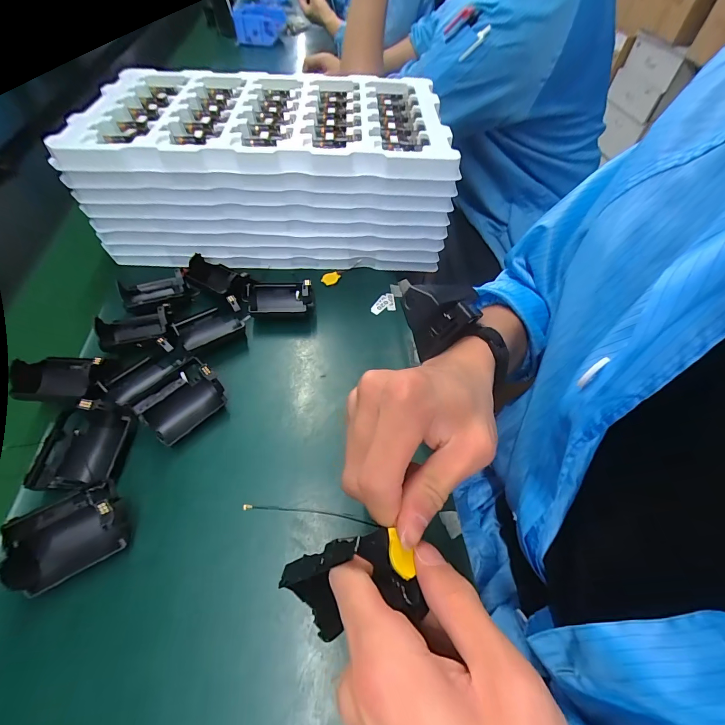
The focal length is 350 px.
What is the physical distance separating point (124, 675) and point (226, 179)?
43.7 centimetres

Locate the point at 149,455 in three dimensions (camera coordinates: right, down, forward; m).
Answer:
(-0.191, 0.083, 0.318)

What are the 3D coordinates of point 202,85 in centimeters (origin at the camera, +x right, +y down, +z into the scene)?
(-22.2, -38.6, 49.3)

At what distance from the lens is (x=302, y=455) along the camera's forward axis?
1.089 feet

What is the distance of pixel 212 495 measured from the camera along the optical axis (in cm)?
29.9

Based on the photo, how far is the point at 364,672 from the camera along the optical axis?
12.0 centimetres

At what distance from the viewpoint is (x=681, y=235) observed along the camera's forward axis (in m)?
0.204

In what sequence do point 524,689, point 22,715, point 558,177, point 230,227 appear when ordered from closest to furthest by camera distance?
point 524,689, point 22,715, point 230,227, point 558,177

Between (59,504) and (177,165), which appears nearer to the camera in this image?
(59,504)

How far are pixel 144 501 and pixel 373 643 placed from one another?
0.816 ft

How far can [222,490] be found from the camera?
30.2cm

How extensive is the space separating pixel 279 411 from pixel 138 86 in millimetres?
498

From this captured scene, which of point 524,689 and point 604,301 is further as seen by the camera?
point 604,301

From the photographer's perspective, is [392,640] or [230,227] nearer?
[392,640]

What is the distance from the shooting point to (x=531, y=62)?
48.8cm

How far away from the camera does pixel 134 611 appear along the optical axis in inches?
10.29

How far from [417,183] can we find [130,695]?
1.625 feet

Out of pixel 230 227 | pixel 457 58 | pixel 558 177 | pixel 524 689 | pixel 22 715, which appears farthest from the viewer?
pixel 558 177

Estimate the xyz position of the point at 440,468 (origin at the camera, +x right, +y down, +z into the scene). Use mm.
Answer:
(40, 55, 183)

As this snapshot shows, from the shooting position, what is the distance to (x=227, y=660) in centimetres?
24.9

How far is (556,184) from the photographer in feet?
2.319

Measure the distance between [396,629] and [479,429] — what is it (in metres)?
0.098

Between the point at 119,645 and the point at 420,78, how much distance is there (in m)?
0.704
